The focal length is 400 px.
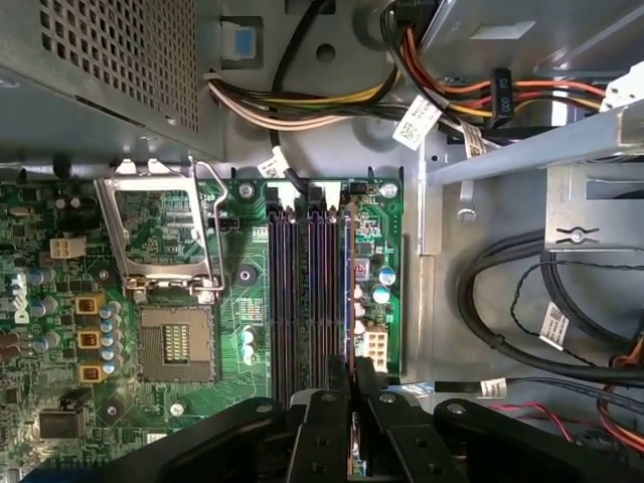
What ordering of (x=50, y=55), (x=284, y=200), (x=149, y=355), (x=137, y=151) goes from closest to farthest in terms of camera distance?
(x=50, y=55)
(x=137, y=151)
(x=284, y=200)
(x=149, y=355)

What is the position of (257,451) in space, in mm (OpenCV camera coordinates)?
(-16, 50, 96)

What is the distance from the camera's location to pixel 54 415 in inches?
8.48

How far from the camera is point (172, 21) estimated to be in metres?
0.143

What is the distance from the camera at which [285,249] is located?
20.1 centimetres

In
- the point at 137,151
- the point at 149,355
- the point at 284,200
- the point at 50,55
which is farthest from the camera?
the point at 149,355

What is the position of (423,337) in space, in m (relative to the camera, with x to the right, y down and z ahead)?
(0.056, 0.051, 0.222)

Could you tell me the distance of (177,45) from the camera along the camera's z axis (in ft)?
0.487

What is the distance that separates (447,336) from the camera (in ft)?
0.734

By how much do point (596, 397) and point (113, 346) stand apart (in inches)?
9.86

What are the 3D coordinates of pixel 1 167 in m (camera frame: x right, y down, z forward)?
(-0.170, -0.041, 0.208)

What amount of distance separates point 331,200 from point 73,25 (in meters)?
0.119

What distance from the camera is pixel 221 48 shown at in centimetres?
20.6

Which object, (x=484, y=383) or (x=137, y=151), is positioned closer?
(x=137, y=151)

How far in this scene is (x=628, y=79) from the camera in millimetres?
98

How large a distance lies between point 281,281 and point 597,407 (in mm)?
175

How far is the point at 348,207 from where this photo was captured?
0.646 ft

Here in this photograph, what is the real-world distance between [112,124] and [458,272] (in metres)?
0.179

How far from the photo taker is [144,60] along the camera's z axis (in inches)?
4.76

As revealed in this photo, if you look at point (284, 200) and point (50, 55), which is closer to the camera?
point (50, 55)

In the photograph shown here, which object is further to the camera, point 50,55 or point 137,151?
point 137,151

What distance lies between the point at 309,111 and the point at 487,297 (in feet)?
0.455

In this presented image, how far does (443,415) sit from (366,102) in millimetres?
149
